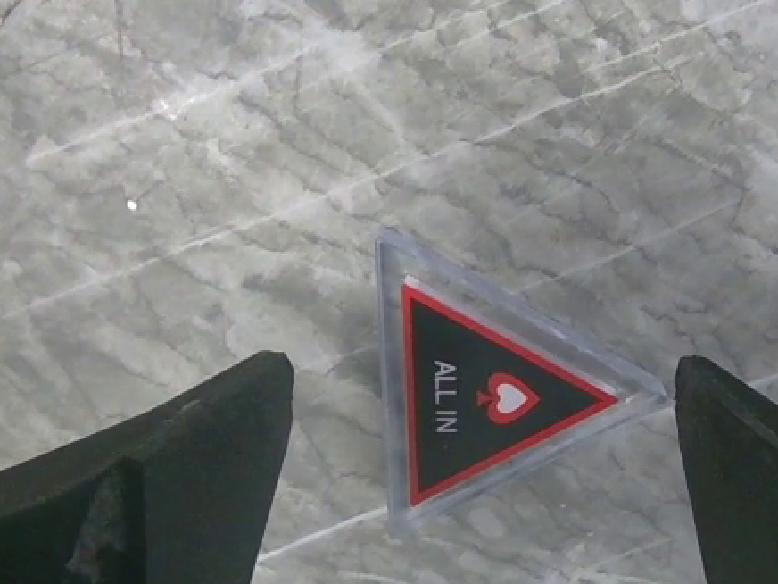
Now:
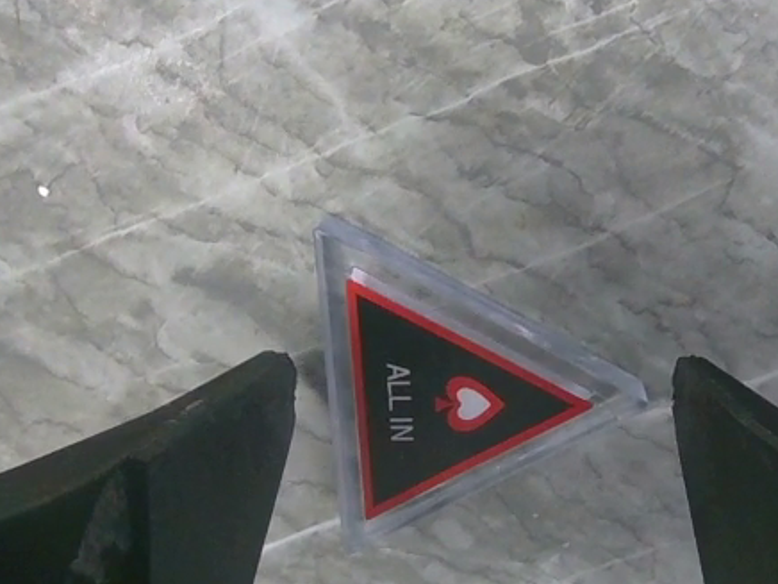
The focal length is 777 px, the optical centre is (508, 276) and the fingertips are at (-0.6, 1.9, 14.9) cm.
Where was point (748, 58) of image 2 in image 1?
[755, 94]
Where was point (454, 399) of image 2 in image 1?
[494, 393]
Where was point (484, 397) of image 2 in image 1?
[521, 392]
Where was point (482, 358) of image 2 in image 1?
[521, 356]
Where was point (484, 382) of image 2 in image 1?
[522, 378]
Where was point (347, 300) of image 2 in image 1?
[401, 304]
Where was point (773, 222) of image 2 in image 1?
[777, 237]
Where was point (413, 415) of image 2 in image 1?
[457, 408]
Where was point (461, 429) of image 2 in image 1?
[499, 422]
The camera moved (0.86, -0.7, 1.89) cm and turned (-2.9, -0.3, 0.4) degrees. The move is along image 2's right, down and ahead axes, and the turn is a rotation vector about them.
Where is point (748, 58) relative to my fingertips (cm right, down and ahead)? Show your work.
Same point in image 1: (755, 94)
Lens distortion: small
Corrected for the turn = (755, 94) rotated by (2.9, 0.3, -0.4) degrees = (761, 50)
Shift in x = 761 - 748 = 13 px
Pixels from centre = 761 - 508 = 253 px
Depth = (focal length * move right - pixels from centre * move ahead) / shift = (777 * 0.86 - 253 * 1.89) / 13 = (668.22 - 478.17) / 13 = 190.05 / 13 = 14.6 cm
Right of the camera = (x - centre x) * depth / focal length = (748 - 508) * 14.6 / 777 = 4.5 cm
Down from the camera = (y - centre y) * depth / focal length = (58 - 276) * 14.6 / 777 = -4.1 cm
From the fingertips = (right, down, depth) - fingertips = (4.5, -4.1, 14.6) - (-0.6, 1.9, 14.9) = (5.1, -6.0, -0.3) cm
Between the fingers? no
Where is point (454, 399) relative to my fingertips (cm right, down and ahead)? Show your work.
Same point in image 1: (494, 393)
Lens distortion: small
Corrected for the turn = (494, 393) rotated by (2.9, 0.3, -0.4) degrees = (499, 353)
Shift in y = 353 - 399 = -46 px
Pixels from centre = 353 - 276 = 77 px
Depth = (focal length * move down - pixels from centre * move ahead) / shift = (777 * (-0.7) - 77 * 1.89) / (-46) = (-543.9 - 145.53) / (-46) = -689.43 / (-46) = 15.0 cm
Right of the camera = (x - centre x) * depth / focal length = (454 - 508) * 15.0 / 777 = -1.0 cm
Down from the camera = (y - centre y) * depth / focal length = (399 - 276) * 15.0 / 777 = 2.4 cm
From the fingertips = (right, down, depth) - fingertips = (-1.0, 2.4, 15.0) - (-0.6, 1.9, 14.9) = (-0.4, 0.5, 0.1) cm
Between the fingers? yes
